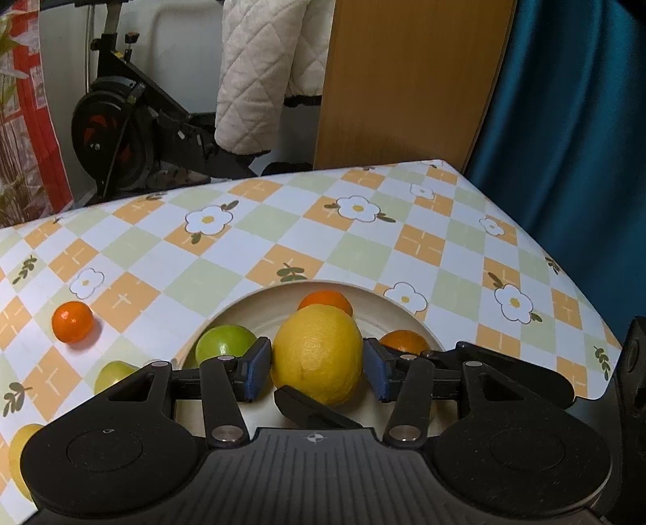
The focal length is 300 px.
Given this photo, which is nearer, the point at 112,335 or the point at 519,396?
the point at 519,396

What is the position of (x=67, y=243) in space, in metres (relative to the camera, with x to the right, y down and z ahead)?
(-0.301, -0.037, 0.273)

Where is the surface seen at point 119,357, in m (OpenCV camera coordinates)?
(-0.157, 0.067, 0.199)

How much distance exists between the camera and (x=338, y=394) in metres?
0.142

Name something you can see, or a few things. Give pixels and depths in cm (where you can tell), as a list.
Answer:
- large lemon (319, 353): 14.3 cm
- plate (250, 311): 22.4 cm
- checked tablecloth (259, 242): 30.5 cm
- small orange (72, 321): 18.4 cm
- pale green fruit (113, 374): 14.9 cm
- yellow fruit (18, 452)

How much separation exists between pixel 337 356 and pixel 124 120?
1.102 meters

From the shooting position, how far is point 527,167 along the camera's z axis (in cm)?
43.9

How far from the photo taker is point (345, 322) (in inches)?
6.23

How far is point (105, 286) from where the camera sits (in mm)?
243

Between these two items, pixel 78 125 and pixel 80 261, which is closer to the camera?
pixel 80 261

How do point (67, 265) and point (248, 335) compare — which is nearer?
point (248, 335)

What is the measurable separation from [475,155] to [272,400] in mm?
572

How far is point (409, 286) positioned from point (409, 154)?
14.55 inches

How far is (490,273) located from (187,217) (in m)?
0.357

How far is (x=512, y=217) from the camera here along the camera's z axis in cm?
50.9

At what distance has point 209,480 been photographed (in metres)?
0.045

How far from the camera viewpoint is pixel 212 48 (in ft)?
2.859

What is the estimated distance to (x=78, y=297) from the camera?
227 mm
